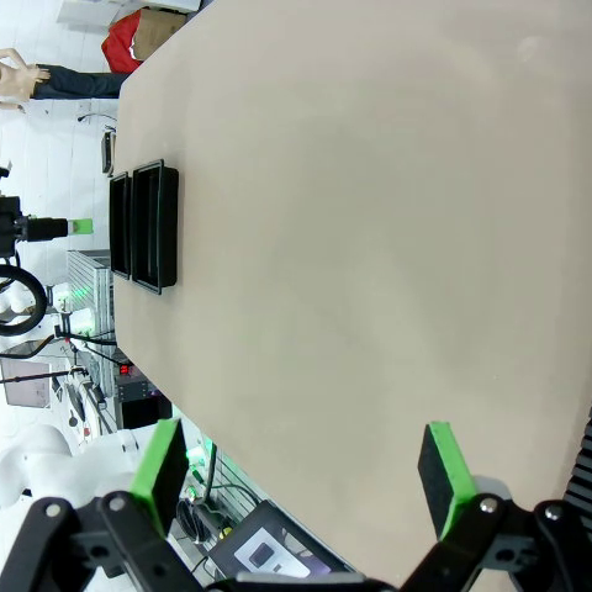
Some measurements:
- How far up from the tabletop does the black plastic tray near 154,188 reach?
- 2.7cm
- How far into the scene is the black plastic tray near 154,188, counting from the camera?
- 63.6cm
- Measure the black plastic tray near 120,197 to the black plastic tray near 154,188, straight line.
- 19.5cm
